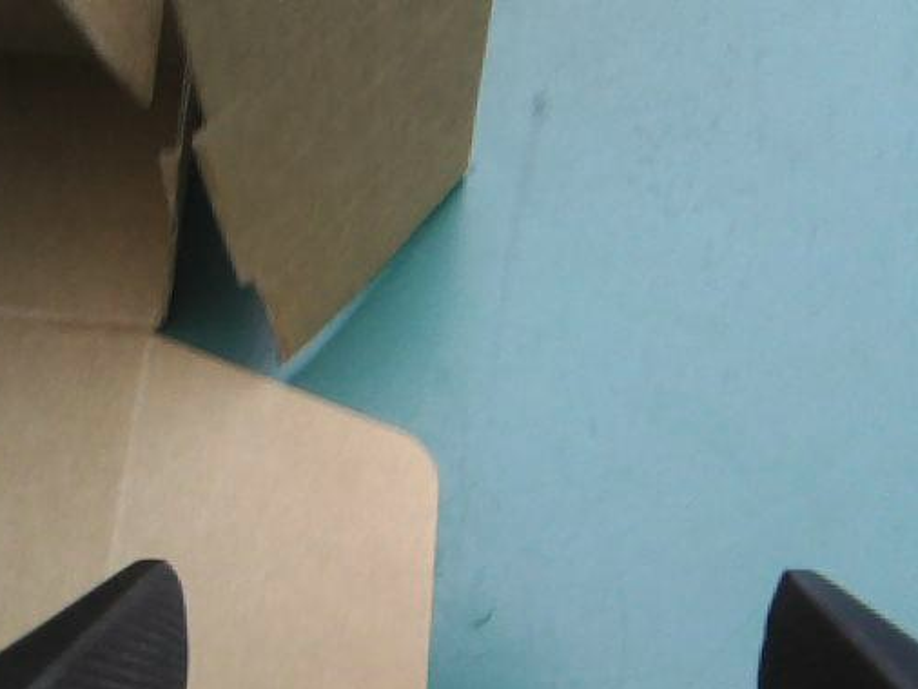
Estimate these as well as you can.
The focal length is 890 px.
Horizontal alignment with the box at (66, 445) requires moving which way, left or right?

left

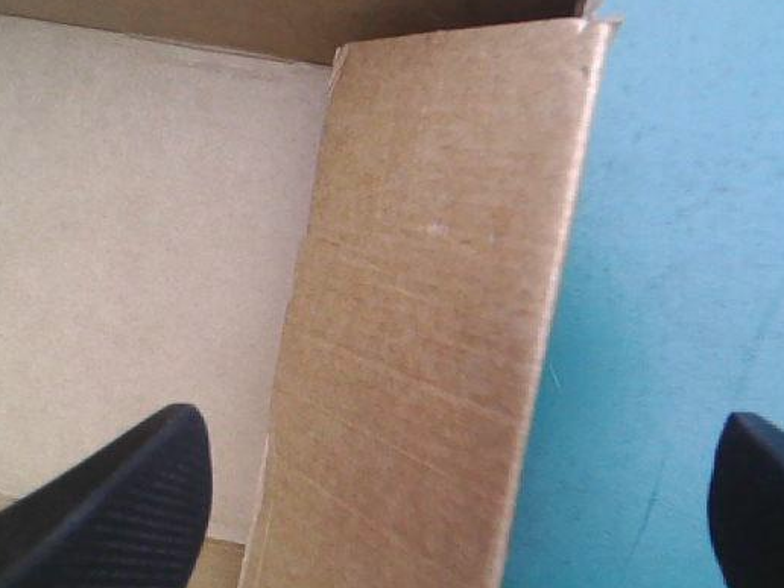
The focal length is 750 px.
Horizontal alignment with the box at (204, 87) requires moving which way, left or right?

left

